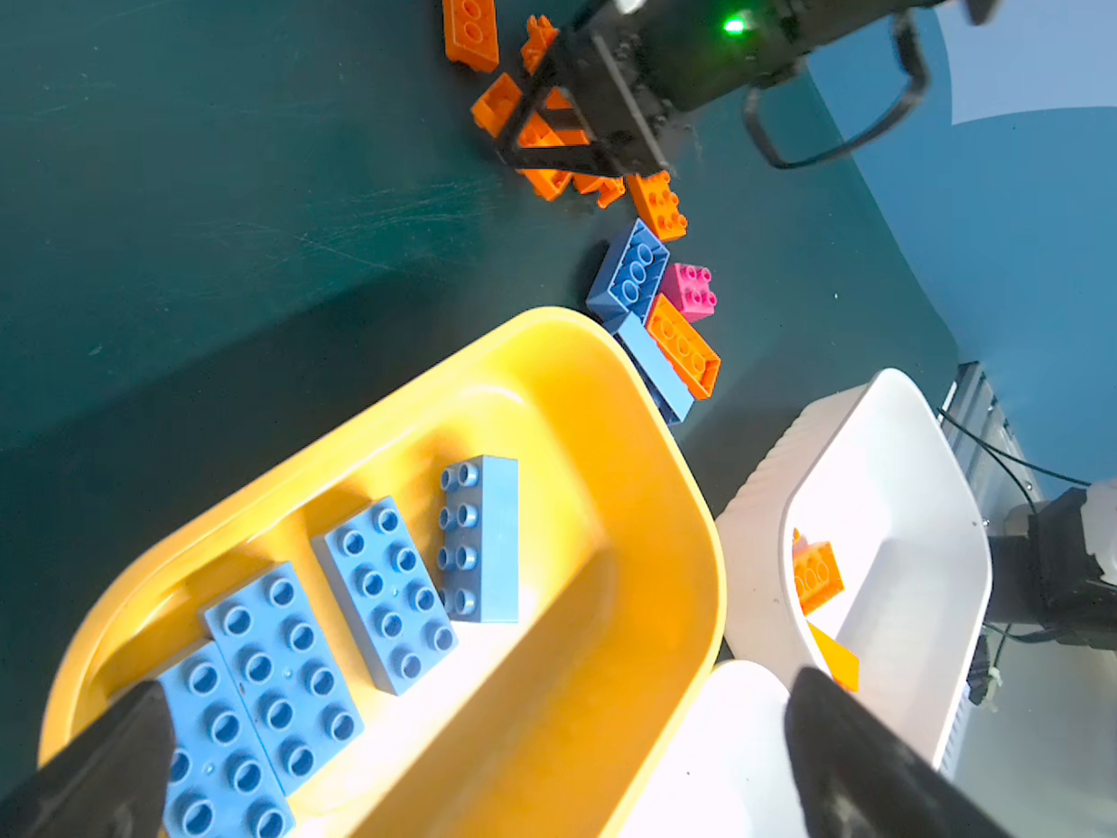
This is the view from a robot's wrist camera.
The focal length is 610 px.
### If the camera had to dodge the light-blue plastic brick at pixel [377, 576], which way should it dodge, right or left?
right

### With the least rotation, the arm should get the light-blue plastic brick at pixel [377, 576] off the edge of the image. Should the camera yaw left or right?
right

